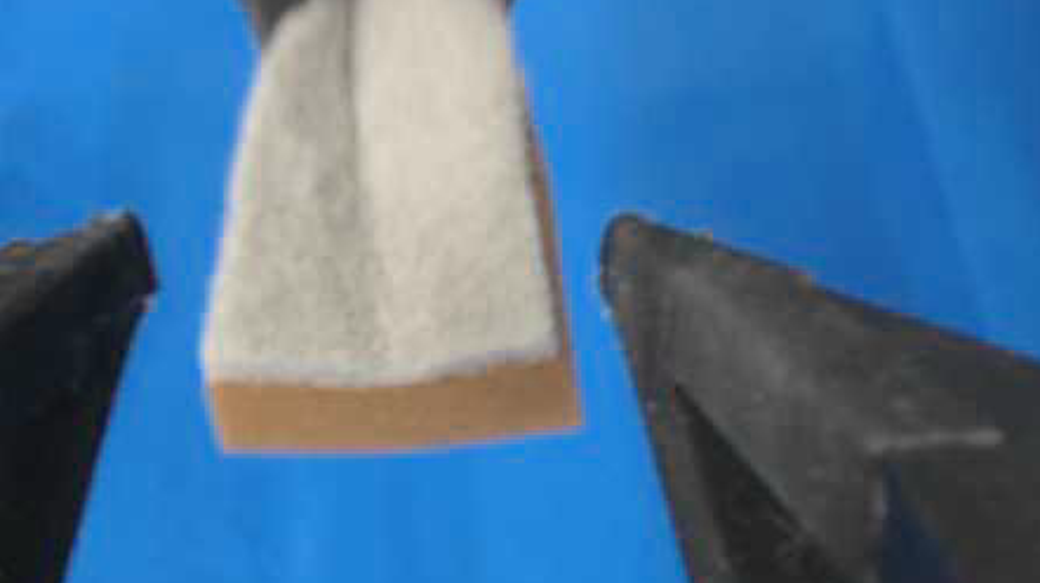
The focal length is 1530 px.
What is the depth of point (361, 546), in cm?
35.8
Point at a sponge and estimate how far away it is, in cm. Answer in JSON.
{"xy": [389, 292], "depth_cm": 23.3}
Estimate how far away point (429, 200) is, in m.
0.24
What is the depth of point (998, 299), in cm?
40.3
